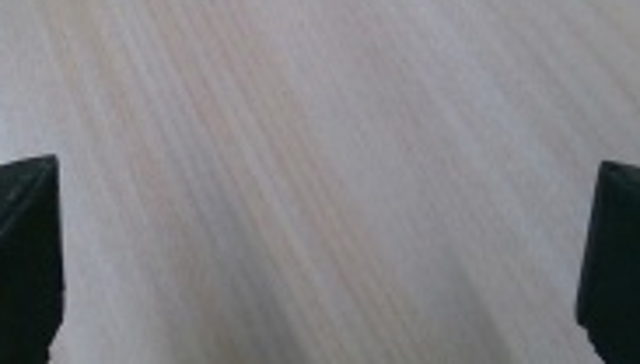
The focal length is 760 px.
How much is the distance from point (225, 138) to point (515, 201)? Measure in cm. That's roughly 5.5 centimeters.
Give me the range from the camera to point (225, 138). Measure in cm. Close to 14.5 centimeters.
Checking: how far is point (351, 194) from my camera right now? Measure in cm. Somewhere near 14.2 centimeters.
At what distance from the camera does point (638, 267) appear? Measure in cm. The camera is 8.9 centimeters from point (638, 267).
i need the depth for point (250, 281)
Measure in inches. Point (250, 281) sits about 5.4 inches away.
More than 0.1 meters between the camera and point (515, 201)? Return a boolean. True
